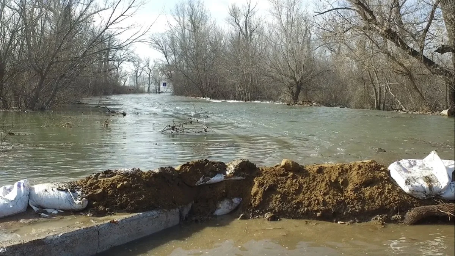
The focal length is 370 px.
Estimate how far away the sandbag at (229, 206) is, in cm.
447.3
